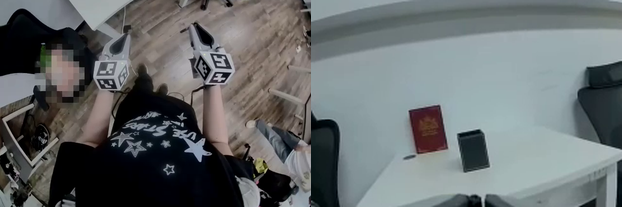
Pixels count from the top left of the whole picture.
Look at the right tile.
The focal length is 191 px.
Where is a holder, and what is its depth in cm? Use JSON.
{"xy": [474, 149], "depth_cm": 60.3}
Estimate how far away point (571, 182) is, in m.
0.467
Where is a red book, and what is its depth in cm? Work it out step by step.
Location: (428, 128)
Edge pixels: (411, 132), (443, 126)
Apparent size = sqrt((443 - 411)^2 + (132 - 126)^2) = 33 px
Real size: about 15.8 cm
Distance = focal length * real size / apparent size = 191 * 15.8 / 33 = 91.4 cm
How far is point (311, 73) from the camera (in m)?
0.838
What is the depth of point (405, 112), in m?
0.954
